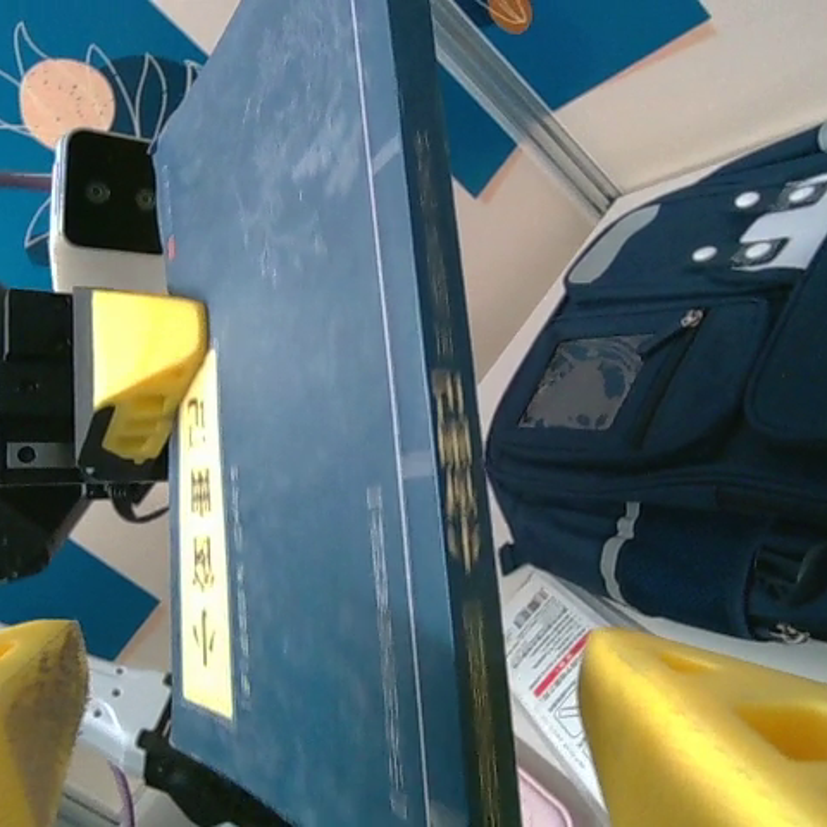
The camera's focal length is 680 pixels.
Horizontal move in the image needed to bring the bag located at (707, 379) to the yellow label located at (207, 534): left.
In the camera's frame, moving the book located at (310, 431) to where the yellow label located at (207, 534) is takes 28 millimeters to the left, 28 millimeters down and 45 millimeters forward.
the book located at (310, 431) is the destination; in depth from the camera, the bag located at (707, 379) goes closer
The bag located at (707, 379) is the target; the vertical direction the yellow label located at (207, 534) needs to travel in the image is up.
